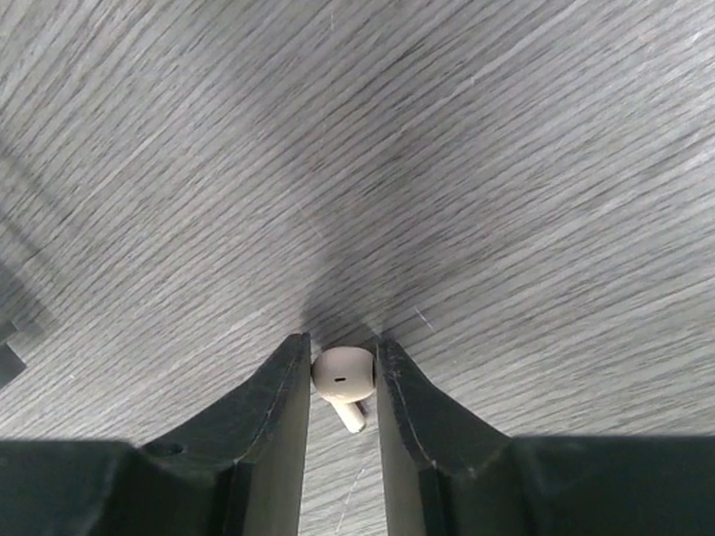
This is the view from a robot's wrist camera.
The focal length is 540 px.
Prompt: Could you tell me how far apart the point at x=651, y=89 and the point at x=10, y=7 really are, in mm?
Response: 142

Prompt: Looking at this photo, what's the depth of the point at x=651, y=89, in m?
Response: 0.107

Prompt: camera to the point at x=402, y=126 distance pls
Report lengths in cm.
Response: 12.0

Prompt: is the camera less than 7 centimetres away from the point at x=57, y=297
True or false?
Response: False.

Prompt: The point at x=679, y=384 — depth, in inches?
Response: 5.3

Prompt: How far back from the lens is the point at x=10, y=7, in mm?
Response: 126

